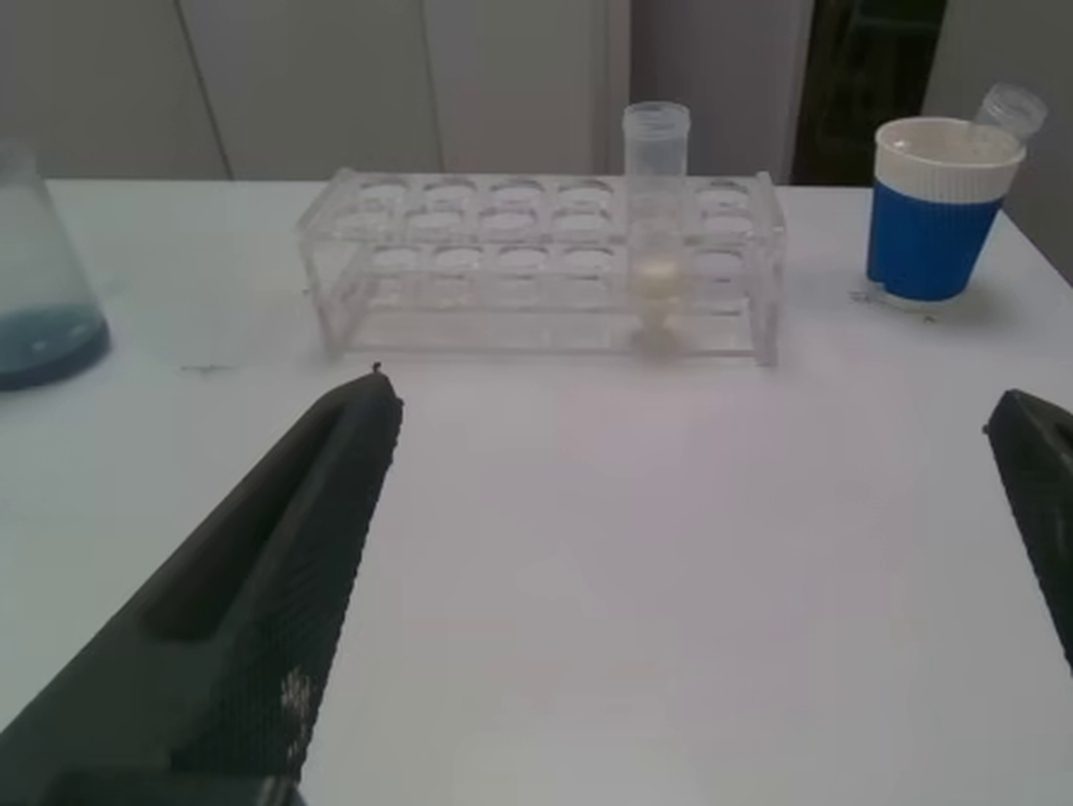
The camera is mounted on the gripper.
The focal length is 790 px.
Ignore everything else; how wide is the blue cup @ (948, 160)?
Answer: About 6.3 cm, judging by the image.
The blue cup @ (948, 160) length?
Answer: I'd put the blue cup @ (948, 160) at 10.4 cm.
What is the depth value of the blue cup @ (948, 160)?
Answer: The blue cup @ (948, 160) sits about 43.5 cm away.
